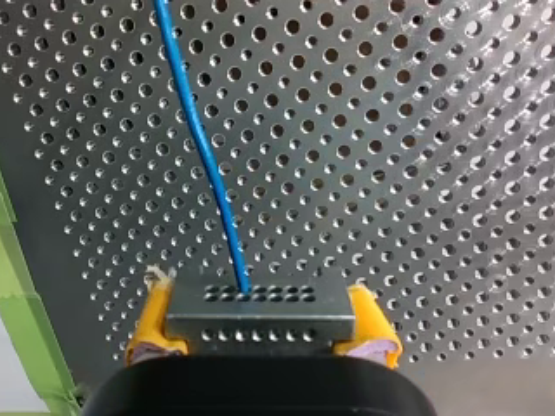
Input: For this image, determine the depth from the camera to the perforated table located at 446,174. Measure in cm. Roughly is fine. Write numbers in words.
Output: Thirty-four centimetres
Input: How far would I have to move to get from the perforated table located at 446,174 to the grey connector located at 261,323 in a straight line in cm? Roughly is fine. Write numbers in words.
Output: Twenty-six centimetres
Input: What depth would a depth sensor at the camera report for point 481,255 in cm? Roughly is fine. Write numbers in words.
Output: Thirty-six centimetres
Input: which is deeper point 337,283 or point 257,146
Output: Point 257,146
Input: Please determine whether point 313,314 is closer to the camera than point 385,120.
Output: Yes
